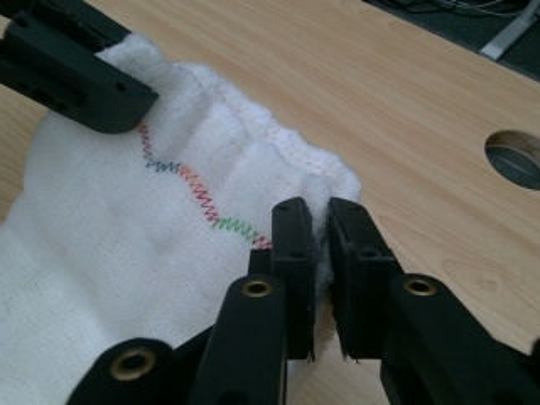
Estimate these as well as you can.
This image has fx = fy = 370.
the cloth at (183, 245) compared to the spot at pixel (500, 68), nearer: the cloth at (183, 245)
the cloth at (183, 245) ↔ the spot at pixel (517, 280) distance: 17.1 cm
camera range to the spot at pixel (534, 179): 23.1 cm
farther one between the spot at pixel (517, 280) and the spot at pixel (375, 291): the spot at pixel (517, 280)
